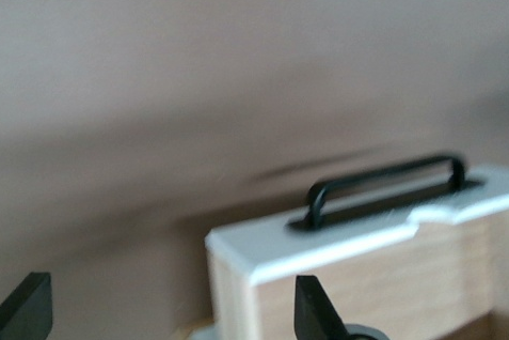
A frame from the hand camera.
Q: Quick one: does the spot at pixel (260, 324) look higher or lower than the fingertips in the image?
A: lower
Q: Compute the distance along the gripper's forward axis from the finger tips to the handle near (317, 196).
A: about 176 millimeters
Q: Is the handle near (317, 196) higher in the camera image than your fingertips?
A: yes
